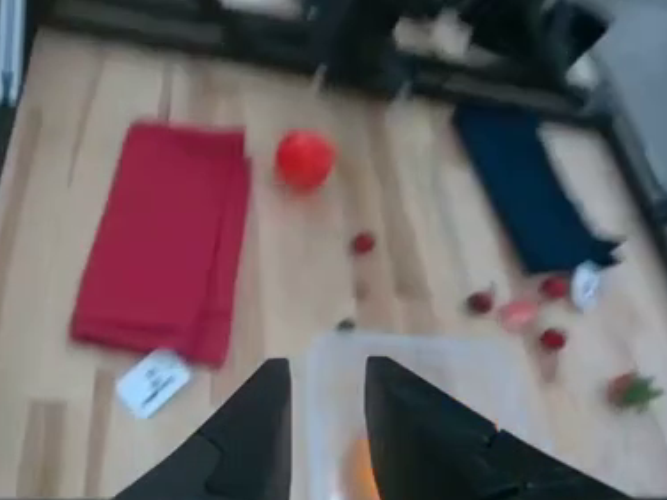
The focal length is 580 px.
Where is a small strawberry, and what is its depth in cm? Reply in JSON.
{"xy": [632, 392], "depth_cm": 53.7}
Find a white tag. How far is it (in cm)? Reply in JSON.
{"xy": [158, 375], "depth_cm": 44.3}
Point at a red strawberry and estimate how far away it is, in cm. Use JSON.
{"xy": [552, 337], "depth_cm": 56.2}
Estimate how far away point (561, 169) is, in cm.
72.8
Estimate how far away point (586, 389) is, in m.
0.557
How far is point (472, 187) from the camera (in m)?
0.666
